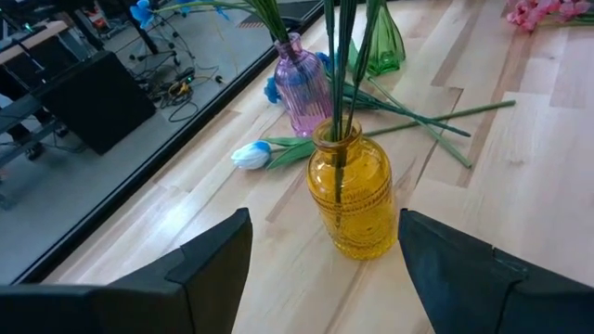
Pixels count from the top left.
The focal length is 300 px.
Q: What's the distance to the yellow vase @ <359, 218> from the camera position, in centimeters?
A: Roughly 22.2 cm
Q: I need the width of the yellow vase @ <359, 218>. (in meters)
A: Roughly 0.058 m
